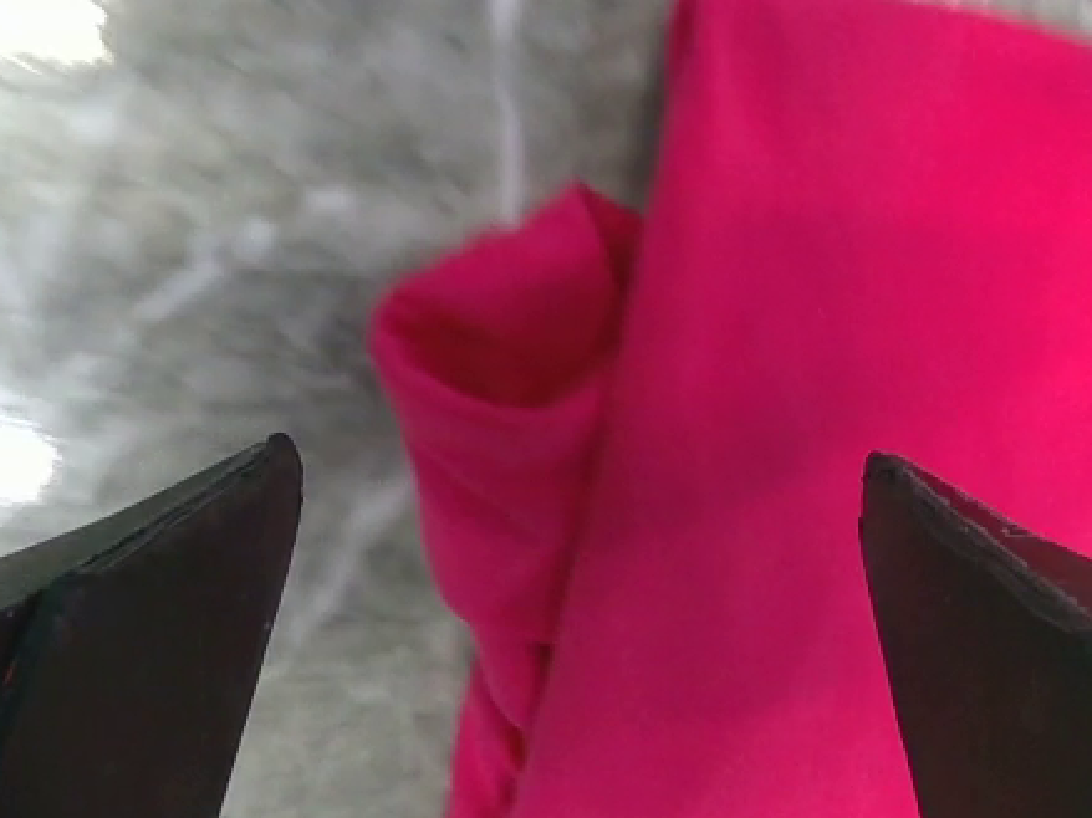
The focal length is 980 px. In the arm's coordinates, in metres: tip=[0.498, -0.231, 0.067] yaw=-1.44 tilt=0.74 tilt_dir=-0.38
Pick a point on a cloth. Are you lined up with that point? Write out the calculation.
Cloth: at (948, 237)
Going straight down, the gripper lands at: (529, 426)
Offset right in the picture ≈ 0.085 m
Offset up in the picture ≈ 0.030 m
Picture right, in the arm's axes = (cos(yaw), sin(yaw)) = (cos(-1.44), sin(-1.44)) = (0.130, -0.991)
Picture up, in the arm's axes = (-sin(yaw), cos(yaw)) = (0.991, 0.130)
Move = offset right × picture right + offset up × picture up = 0.085 × (0.130, -0.991) + 0.030 × (0.991, 0.130) = (0.041, -0.080) m
Target = tip + move = (0.498, -0.231) + (0.041, -0.080) = (0.539, -0.311) m
Length of the move = √(0.041² + (-0.080)²) = 0.090 m
Lined up (within 0.02 m)? 0.090 ≥ 0.02, so no
